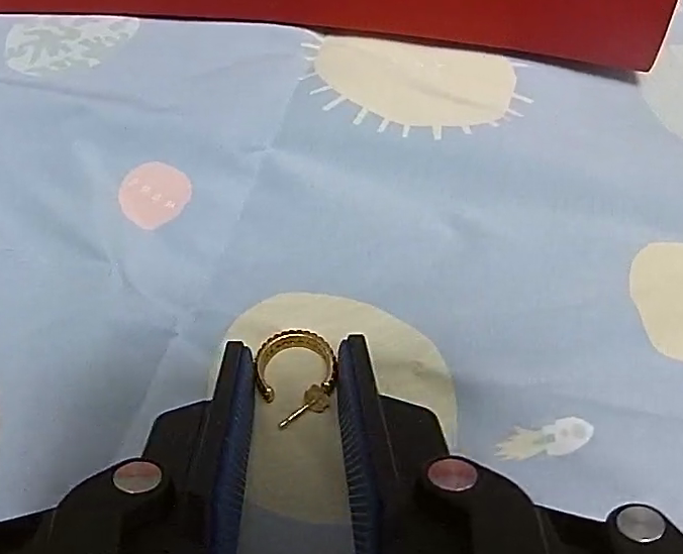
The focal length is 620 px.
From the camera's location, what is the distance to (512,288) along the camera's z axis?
14.0 cm

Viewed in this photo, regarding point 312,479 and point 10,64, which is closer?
point 312,479

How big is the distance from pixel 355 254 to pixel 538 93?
77 mm

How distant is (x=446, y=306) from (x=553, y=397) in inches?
1.24

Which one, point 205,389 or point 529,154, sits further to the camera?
point 529,154

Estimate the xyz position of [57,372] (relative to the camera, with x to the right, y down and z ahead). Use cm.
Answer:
(-6.3, 2.3, 12.8)

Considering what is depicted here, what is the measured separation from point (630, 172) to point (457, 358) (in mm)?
76

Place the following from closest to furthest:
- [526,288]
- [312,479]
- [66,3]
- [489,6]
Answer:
1. [312,479]
2. [526,288]
3. [489,6]
4. [66,3]

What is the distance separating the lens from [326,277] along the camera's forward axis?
0.141m

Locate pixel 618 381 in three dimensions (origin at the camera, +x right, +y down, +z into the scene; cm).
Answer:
(6.2, 2.5, 12.8)

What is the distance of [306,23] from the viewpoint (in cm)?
18.1

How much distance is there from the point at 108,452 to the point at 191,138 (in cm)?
8.6

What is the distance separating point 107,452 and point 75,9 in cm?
15.4

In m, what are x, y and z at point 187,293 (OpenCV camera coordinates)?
(-0.035, 0.004, 0.139)

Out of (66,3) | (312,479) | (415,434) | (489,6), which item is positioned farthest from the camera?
(66,3)

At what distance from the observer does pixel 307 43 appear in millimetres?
179

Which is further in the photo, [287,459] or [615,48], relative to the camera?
[615,48]

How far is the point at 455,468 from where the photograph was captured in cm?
8.4

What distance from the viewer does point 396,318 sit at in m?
0.137

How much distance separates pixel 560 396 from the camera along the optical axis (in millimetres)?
127

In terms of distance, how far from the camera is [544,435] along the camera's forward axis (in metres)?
0.123

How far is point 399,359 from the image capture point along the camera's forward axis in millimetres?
132
